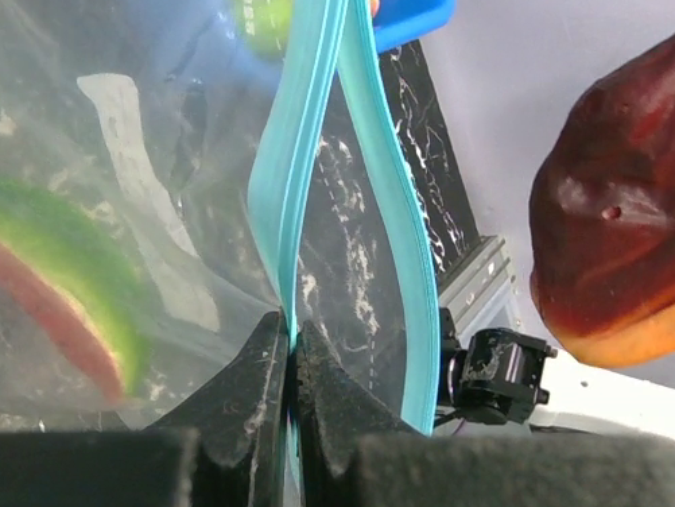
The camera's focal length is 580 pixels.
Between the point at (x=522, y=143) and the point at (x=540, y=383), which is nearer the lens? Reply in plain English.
Of the point at (x=522, y=143) and the point at (x=540, y=383), the one nearer the lens is the point at (x=540, y=383).

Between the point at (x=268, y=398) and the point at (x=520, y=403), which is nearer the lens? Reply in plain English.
Of the point at (x=268, y=398) and the point at (x=520, y=403), the one nearer the lens is the point at (x=268, y=398).

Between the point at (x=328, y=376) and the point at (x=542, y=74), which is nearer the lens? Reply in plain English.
Of the point at (x=328, y=376) and the point at (x=542, y=74), the one nearer the lens is the point at (x=328, y=376).

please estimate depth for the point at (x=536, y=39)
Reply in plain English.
The point at (x=536, y=39) has a depth from the camera of 703 mm.

